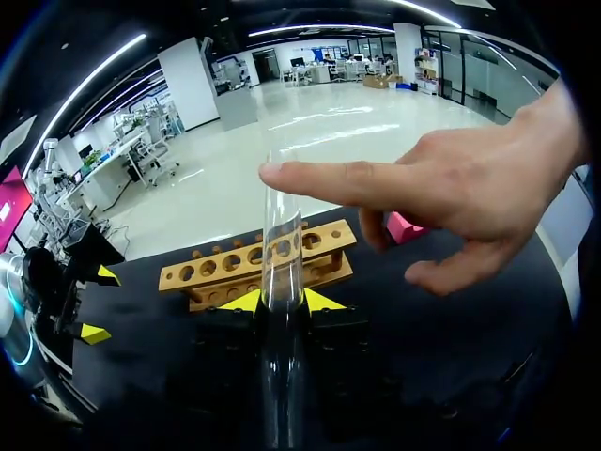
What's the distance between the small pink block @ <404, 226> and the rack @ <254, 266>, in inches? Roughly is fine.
8 inches.

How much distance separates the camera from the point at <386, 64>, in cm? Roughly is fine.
441 centimetres.

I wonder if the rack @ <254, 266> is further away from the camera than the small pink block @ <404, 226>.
No.

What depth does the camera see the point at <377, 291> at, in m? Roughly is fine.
0.23 metres.

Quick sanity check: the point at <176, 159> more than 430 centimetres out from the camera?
No.

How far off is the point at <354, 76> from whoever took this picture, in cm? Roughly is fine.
496 centimetres.

